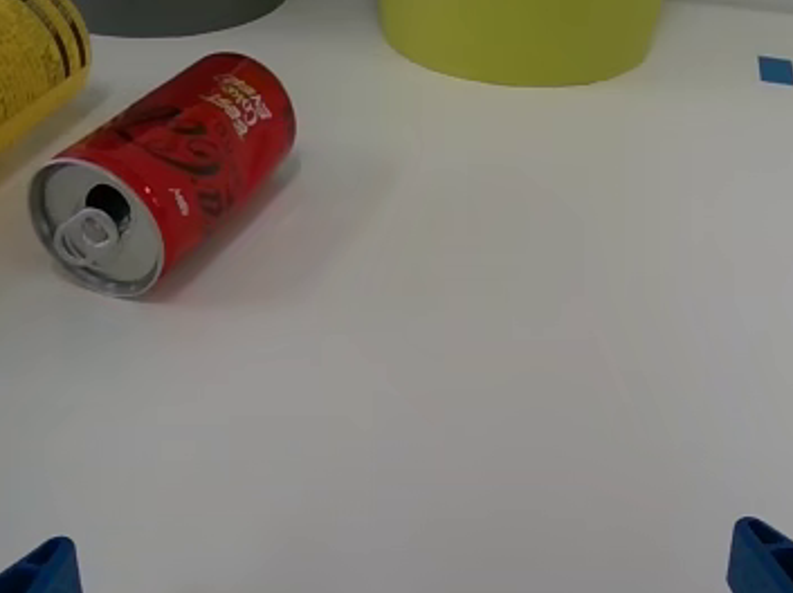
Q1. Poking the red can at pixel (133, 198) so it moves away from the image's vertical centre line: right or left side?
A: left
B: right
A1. B: right

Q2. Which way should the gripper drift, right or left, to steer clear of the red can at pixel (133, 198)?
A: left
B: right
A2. B: right

